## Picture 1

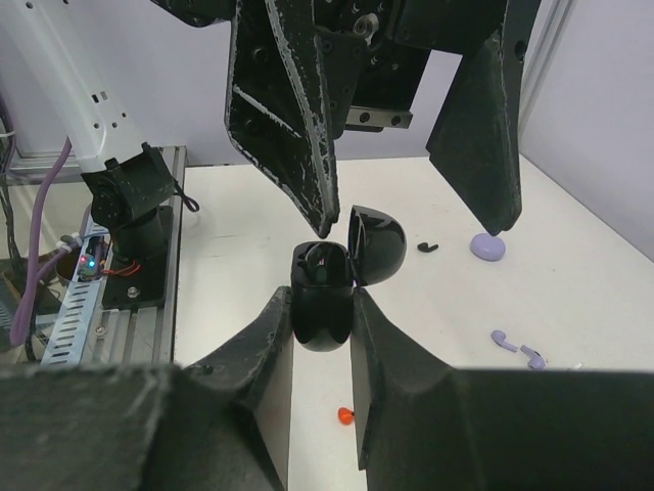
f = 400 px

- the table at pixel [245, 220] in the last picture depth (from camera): 60.9 cm
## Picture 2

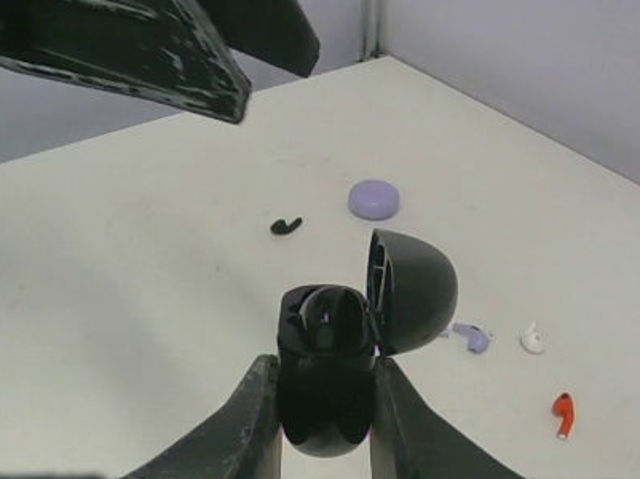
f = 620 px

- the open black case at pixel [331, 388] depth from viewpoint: 12.2 cm
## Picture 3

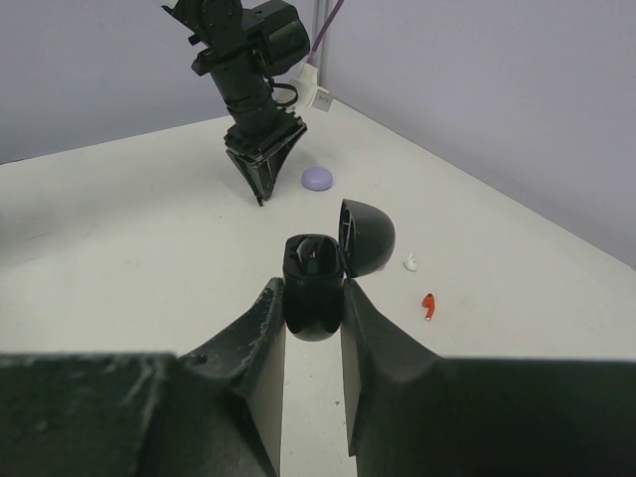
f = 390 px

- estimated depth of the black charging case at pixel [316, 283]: 12.1 cm
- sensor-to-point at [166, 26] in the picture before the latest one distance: 18.8 cm
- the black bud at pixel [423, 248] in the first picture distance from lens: 58.7 cm
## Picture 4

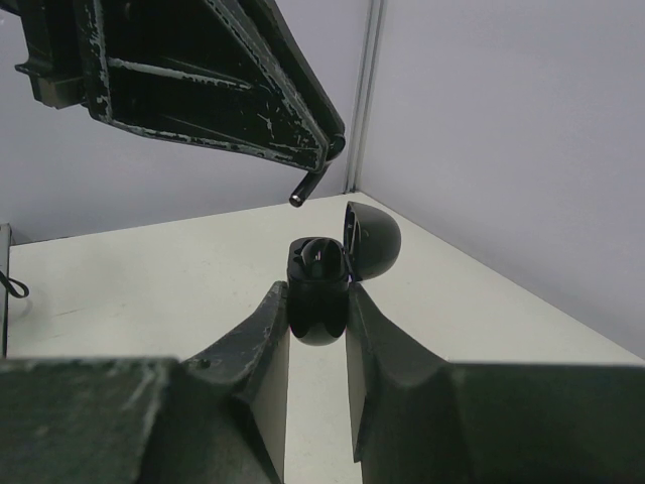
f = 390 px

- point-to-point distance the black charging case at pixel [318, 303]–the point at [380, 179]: 84.1 cm
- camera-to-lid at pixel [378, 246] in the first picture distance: 12.7 cm
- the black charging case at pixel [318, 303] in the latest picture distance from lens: 12.3 cm
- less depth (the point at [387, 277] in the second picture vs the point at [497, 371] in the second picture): The point at [387, 277] in the second picture
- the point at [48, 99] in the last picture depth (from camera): 12.9 cm
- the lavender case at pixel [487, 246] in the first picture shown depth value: 57.8 cm
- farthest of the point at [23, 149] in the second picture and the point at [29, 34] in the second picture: The point at [23, 149] in the second picture
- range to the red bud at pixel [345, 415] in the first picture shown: 37.9 cm
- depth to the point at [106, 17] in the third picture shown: 63.8 cm
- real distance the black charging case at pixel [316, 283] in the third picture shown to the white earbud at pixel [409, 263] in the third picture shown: 39.4 cm
